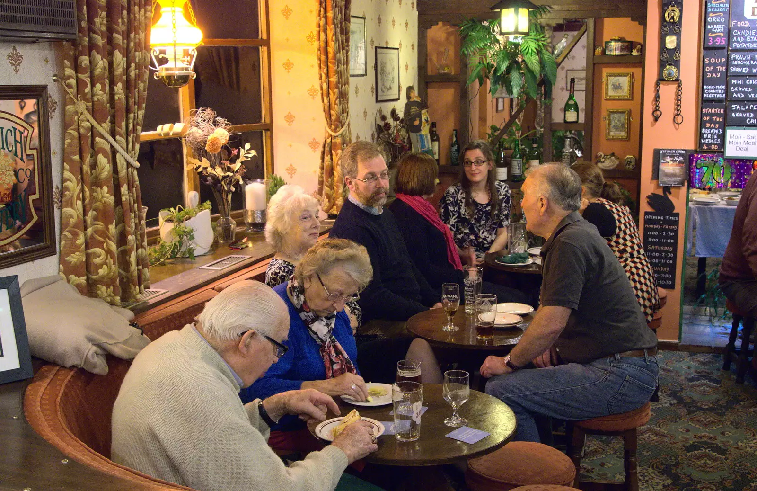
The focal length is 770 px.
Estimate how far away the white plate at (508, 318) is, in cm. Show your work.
Endpoints: (494, 319), (522, 321)
True span: about 13.0 cm
Apparent span = sqrt((522 - 494)^2 + (321 - 319)^2) = 28 px
Distance from the camera = focal length * true span / apparent span = 770 * 13.0 / 28 = 357.5 cm
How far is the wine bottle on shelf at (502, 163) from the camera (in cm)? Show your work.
Endpoints: (501, 141), (501, 181)
True span: about 36.7 cm
Apparent span = 181 - 141 = 40 px
Distance from the camera = focal length * true span / apparent span = 770 * 36.7 / 40 = 706.5 cm
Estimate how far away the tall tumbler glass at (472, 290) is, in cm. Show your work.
Endpoints: (472, 266), (472, 314)
True span: about 23.5 cm
Apparent span = 314 - 266 = 48 px
Distance from the camera = focal length * true span / apparent span = 770 * 23.5 / 48 = 377.0 cm
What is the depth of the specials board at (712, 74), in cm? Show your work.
Endpoints: (715, 49), (713, 100)
True span: about 35.3 cm
Apparent span = sqrt((715 - 713)^2 + (100 - 49)^2) = 51 px
Distance from the camera = focal length * true span / apparent span = 770 * 35.3 / 51 = 533.0 cm
